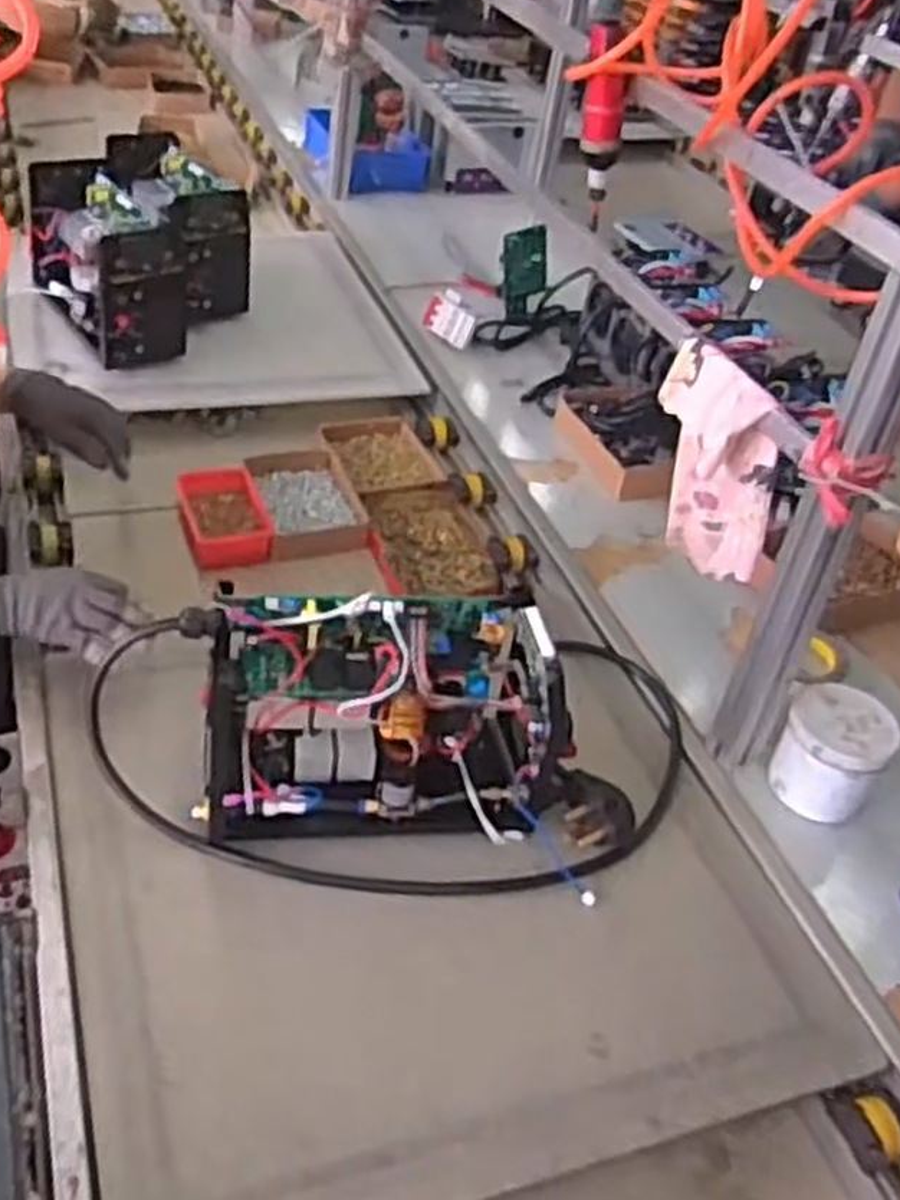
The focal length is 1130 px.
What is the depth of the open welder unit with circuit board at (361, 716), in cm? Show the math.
Endpoints: (206, 716), (570, 726)
True size ≈ 31.5 cm
Apparent size = √((570 - 206)² + (726 - 716)²) = 364 px
Depth = focal length × true size / apparent size = 1130 × 31.5 / 364 = 97.8 cm
